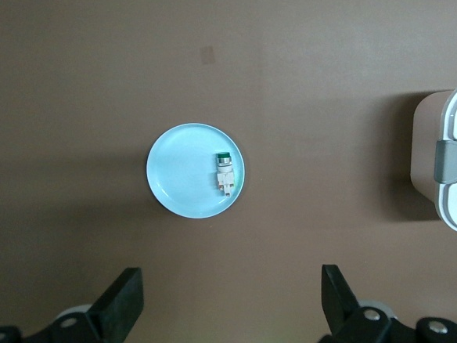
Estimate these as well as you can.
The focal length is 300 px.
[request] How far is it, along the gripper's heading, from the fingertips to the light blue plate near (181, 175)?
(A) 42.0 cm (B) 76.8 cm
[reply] (A) 42.0 cm
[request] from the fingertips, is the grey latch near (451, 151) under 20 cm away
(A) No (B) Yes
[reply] (A) No
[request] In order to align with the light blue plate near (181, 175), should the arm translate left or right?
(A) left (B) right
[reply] (A) left
